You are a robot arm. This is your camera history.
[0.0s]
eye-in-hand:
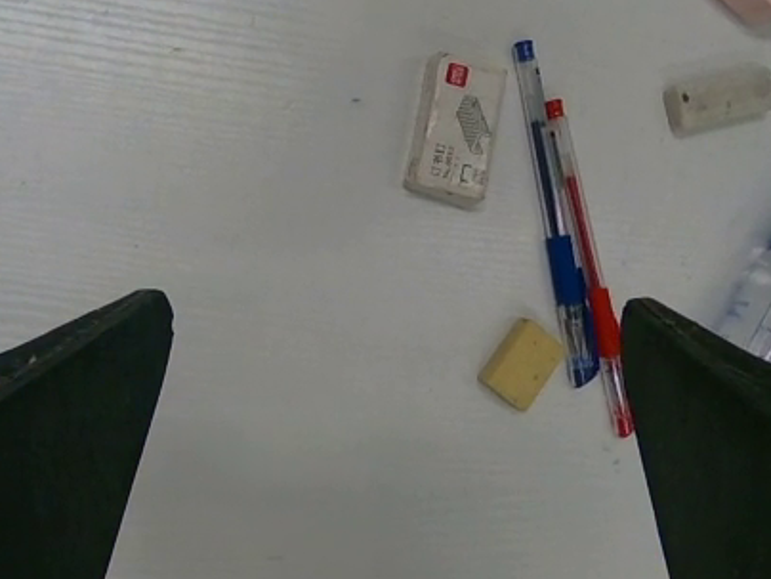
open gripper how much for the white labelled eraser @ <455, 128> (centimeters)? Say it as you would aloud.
Three centimetres
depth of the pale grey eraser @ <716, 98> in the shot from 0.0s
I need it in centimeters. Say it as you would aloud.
Thirty-four centimetres
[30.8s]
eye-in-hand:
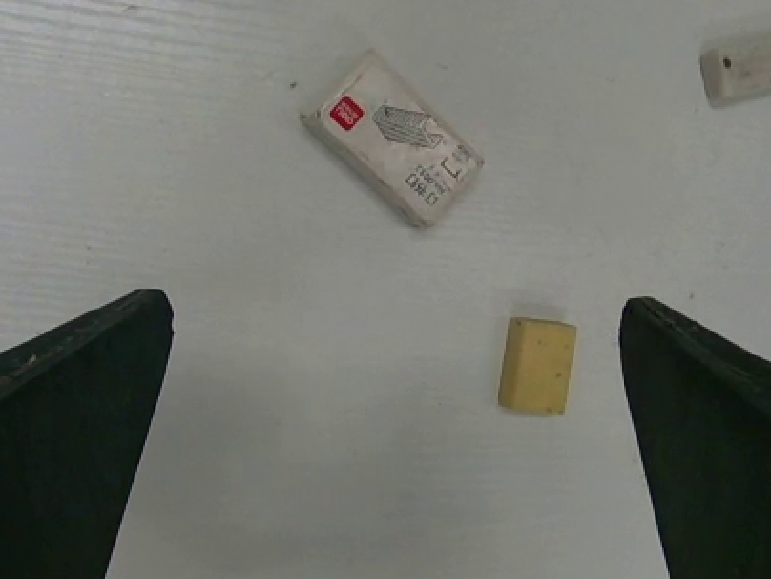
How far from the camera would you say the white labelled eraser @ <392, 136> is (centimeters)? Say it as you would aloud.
Twenty-four centimetres
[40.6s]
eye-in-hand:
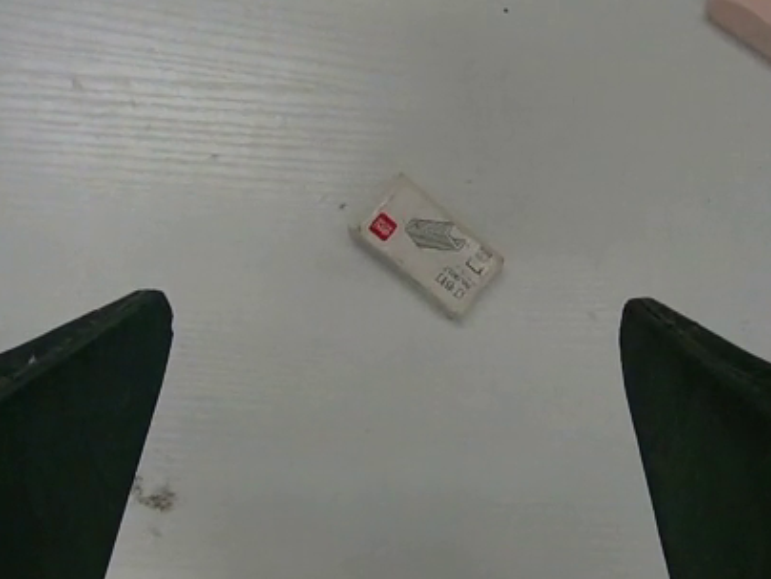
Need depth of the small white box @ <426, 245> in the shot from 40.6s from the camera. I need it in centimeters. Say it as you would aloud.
Twenty-nine centimetres
